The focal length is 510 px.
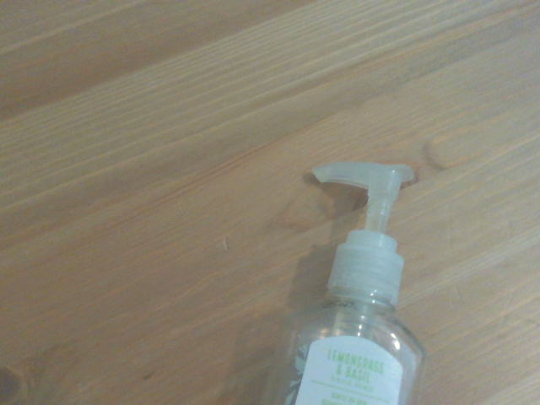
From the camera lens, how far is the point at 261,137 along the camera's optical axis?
0.244m

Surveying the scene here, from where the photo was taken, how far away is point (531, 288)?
0.226m

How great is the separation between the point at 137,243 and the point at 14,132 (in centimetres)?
8.1

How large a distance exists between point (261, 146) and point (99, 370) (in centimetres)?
12.1

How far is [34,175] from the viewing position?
23.5 cm

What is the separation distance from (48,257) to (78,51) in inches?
4.11

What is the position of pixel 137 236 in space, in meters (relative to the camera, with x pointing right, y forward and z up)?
(-0.058, 0.227, -0.013)

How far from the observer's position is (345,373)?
172 mm

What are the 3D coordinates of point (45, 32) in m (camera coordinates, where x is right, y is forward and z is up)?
(-0.111, 0.258, 0.088)

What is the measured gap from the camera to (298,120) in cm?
24.7

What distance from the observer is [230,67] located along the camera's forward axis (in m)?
0.254

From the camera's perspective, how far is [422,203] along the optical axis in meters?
0.236

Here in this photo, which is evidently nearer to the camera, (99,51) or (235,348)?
(235,348)

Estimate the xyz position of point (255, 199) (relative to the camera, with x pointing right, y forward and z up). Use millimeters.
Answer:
(-6, 234, 4)

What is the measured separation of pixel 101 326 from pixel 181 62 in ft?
0.431

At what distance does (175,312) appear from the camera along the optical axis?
21.8cm

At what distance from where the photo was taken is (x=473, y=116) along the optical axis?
250mm

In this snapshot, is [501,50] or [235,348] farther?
[501,50]

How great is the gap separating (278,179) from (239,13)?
9.3 centimetres

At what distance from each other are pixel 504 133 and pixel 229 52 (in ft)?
0.459

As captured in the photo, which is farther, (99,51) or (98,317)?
(99,51)
